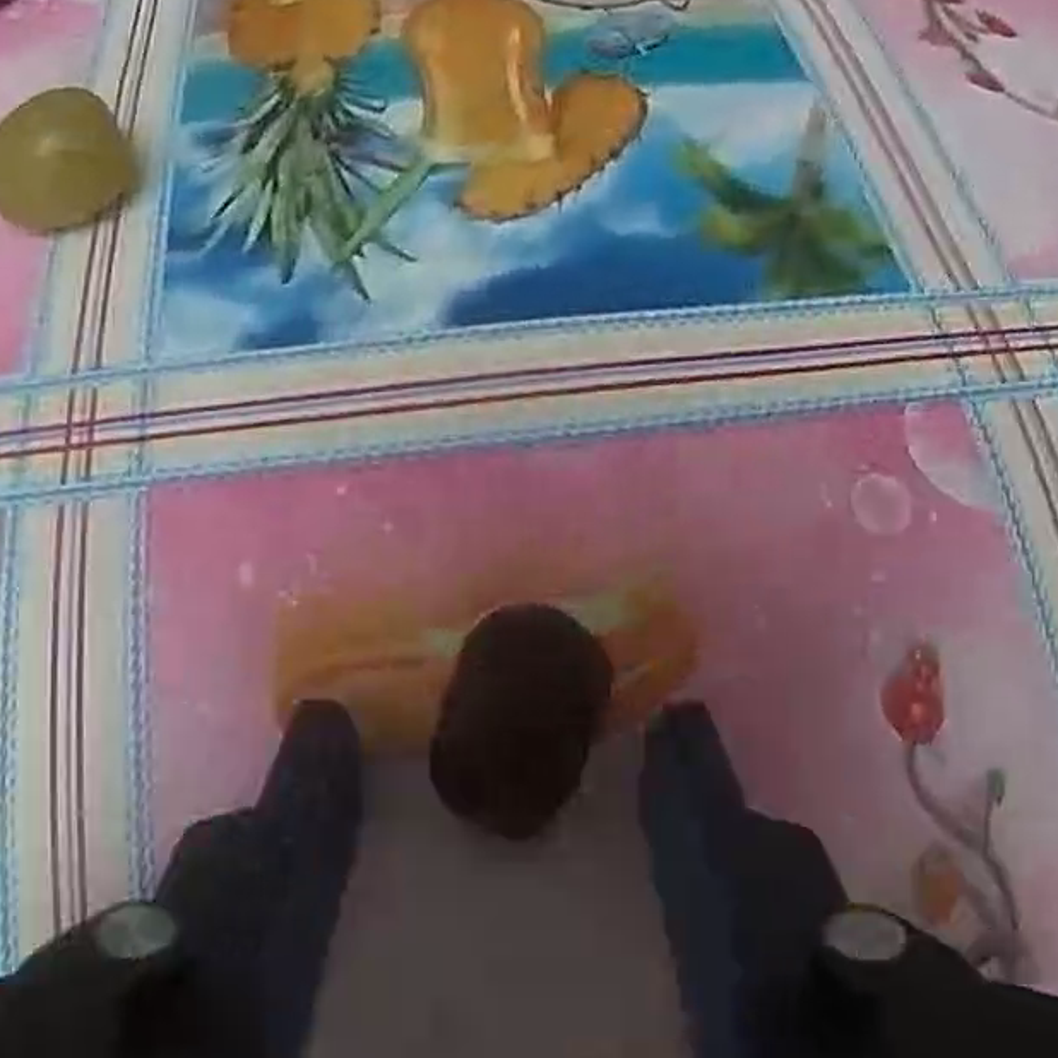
<question>Do you know how wide the dark brown fruit at column 526, row 695 is (meters)?</question>
<answer>Probably around 0.018 m.</answer>
<question>From the image, estimate how long the dark brown fruit at column 526, row 695 really is. [meters]</question>
<answer>My estimate is 0.027 m.</answer>
<question>Say which is more distant from the camera: the green fruit at column 50, row 163 or the dark brown fruit at column 526, row 695.</question>
<answer>The more distant is the green fruit.</answer>
